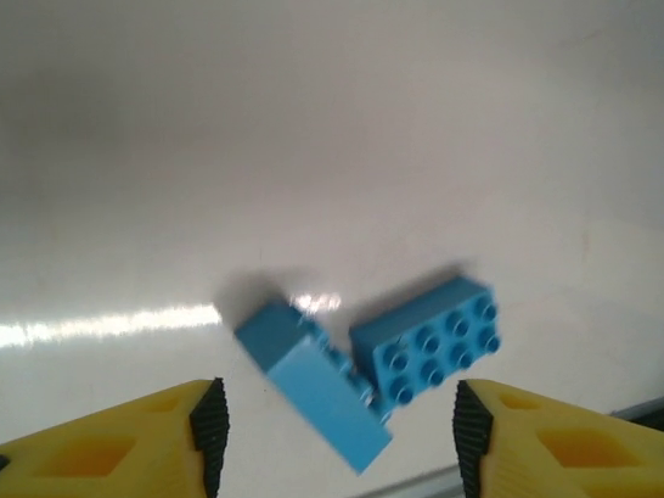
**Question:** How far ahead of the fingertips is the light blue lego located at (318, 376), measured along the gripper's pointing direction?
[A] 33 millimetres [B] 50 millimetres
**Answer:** [B] 50 millimetres

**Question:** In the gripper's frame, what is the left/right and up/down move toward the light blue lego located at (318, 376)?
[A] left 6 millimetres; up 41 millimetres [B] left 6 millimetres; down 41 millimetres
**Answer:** [B] left 6 millimetres; down 41 millimetres

